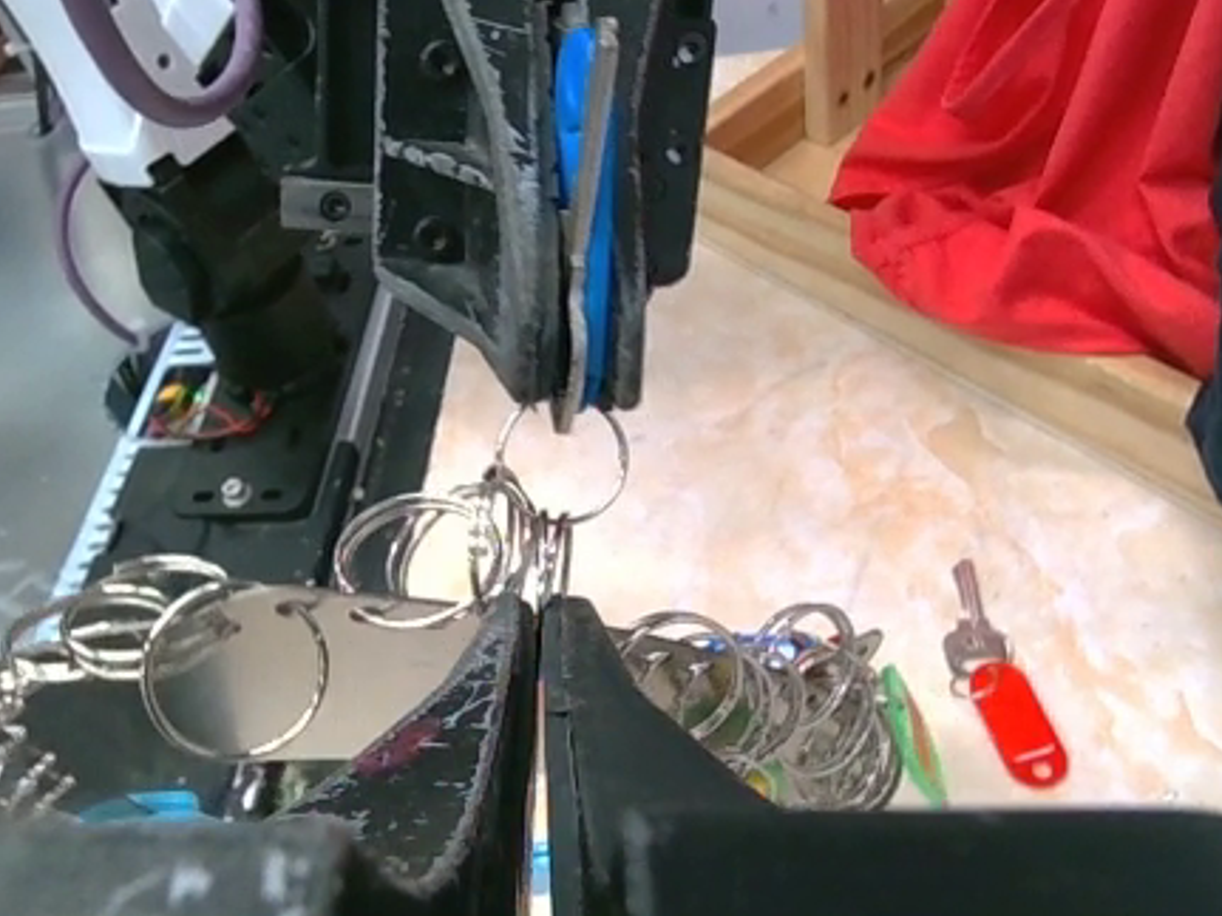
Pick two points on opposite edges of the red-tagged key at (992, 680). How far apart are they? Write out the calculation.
Physical size ≈ 2.5 cm
Edges: (959, 697), (1020, 667)
Size in pixels = √((1020 - 959)² + (697 - 667)²) = 68 px
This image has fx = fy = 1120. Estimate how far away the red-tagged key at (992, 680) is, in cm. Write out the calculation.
Depth = focal length · physical size / size in pixels = 1120 · 2.5 / 68 = 41.2 cm
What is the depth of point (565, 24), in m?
0.162
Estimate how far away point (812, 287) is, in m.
0.546
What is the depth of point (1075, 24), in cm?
42.3
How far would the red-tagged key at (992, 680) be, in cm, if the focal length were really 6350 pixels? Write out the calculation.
Depth = focal length · physical size / size in pixels = 6350 · 2.5 / 68 = 233.5 cm
